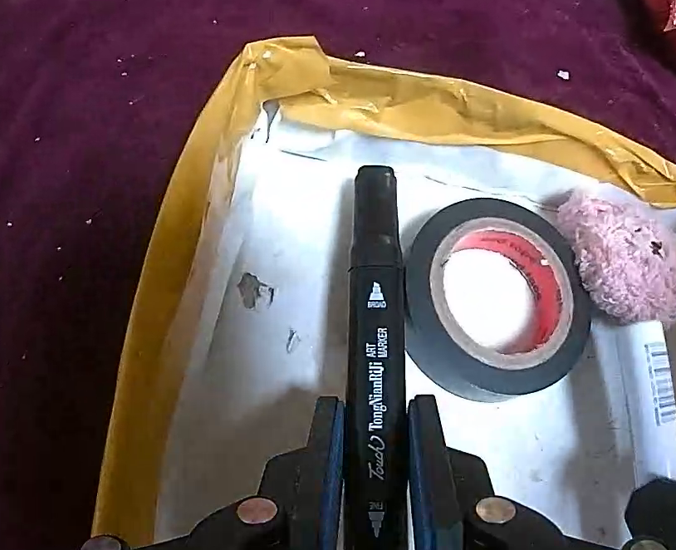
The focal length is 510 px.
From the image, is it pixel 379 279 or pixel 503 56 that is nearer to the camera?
pixel 379 279

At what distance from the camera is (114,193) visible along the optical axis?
0.491 ft

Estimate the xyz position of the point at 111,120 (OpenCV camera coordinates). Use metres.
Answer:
(-0.079, -0.053, 0.159)

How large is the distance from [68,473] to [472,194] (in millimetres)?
147

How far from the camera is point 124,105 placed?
16.3 centimetres

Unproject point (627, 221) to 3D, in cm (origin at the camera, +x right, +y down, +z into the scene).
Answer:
(9.2, -1.8, 14.4)

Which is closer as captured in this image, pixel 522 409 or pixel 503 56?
pixel 522 409

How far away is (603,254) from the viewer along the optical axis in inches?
5.51

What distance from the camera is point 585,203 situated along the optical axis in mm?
150

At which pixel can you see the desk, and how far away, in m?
[36, 137], 0.151 m

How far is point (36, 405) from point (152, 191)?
0.243ft

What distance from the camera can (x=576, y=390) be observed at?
5.68 inches

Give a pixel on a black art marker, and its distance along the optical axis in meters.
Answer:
(374,354), 0.119 meters

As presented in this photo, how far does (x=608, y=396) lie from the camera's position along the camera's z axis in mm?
142

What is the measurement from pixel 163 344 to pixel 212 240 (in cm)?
3.3

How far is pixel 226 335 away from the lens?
0.136 m

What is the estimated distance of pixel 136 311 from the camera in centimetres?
9.2

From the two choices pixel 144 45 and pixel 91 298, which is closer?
pixel 91 298

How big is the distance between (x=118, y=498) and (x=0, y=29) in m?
0.195
